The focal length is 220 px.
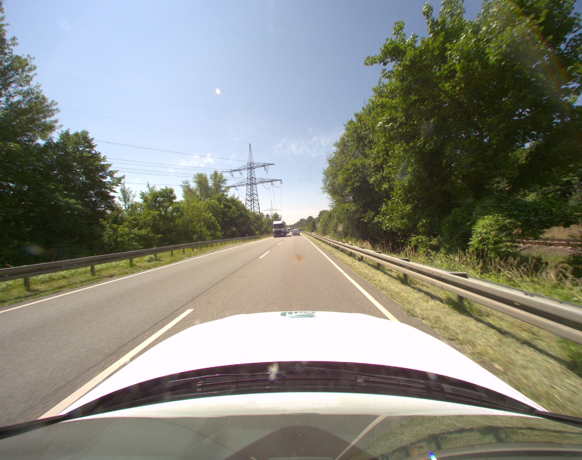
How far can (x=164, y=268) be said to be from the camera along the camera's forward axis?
30.4ft

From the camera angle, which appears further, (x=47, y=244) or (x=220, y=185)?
(x=220, y=185)

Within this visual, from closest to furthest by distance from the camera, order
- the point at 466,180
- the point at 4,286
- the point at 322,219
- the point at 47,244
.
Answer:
the point at 4,286, the point at 466,180, the point at 47,244, the point at 322,219

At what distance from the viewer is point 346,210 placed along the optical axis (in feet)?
64.2

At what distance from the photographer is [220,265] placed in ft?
32.1

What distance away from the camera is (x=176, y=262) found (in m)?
11.1

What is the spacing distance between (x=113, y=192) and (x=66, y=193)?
5563 millimetres

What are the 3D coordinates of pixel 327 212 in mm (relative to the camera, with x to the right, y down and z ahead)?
(6535, -3215, 44093)

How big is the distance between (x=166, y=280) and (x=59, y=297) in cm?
231

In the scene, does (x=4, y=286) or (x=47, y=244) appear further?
(x=47, y=244)

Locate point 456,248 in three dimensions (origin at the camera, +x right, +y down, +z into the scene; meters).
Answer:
(7.07, 0.84, 9.53)

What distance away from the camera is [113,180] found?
60.9ft

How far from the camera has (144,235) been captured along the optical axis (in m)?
19.8

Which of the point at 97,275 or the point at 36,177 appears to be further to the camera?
the point at 36,177

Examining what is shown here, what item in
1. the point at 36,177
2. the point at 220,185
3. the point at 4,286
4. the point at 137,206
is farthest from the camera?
the point at 220,185

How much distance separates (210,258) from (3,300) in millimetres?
7816

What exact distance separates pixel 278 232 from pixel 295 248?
3565cm

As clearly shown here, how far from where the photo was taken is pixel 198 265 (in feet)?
32.9

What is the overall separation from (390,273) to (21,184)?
21015 millimetres

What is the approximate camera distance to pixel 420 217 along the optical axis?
11381 mm

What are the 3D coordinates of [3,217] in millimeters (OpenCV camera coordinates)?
(-15375, -587, 11473)

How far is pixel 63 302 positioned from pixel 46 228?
14769 millimetres

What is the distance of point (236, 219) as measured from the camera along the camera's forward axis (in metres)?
48.3
